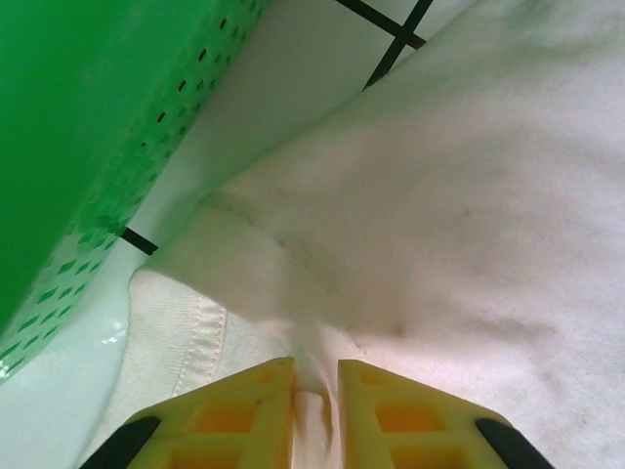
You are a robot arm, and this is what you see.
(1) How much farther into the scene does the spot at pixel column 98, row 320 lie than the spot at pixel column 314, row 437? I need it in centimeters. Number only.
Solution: 2.6
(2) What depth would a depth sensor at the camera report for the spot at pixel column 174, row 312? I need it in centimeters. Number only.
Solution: 12.1
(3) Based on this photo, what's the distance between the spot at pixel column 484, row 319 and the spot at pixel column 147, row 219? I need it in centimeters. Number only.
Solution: 11.1
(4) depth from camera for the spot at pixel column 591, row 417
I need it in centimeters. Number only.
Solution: 12.0
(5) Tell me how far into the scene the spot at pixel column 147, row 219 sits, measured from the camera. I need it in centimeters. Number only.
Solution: 12.4
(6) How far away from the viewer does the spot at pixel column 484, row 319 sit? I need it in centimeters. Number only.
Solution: 11.9
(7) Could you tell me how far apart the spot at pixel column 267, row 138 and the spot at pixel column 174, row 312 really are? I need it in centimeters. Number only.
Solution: 6.2
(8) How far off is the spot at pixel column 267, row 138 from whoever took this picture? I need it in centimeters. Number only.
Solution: 12.2
